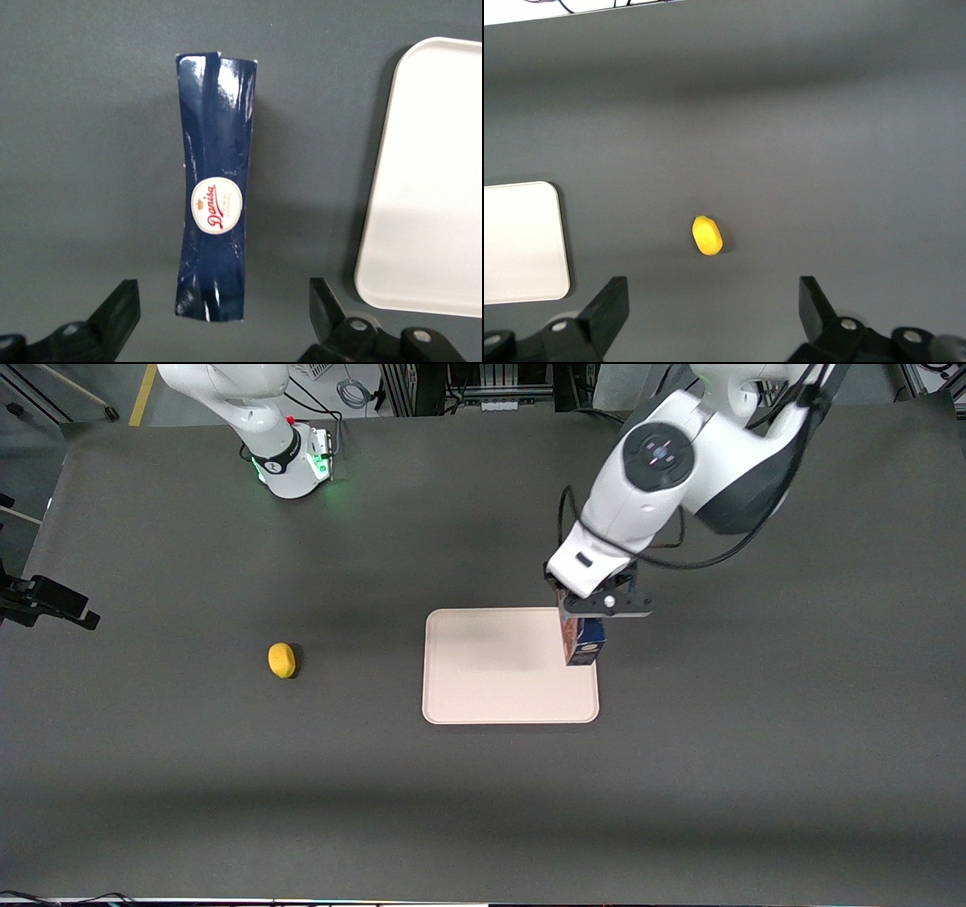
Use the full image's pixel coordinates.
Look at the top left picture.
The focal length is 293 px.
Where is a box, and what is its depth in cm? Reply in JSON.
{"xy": [216, 189], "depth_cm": 14.7}
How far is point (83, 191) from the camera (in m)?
0.269
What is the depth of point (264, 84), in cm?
25.1
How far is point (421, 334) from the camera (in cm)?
9.4
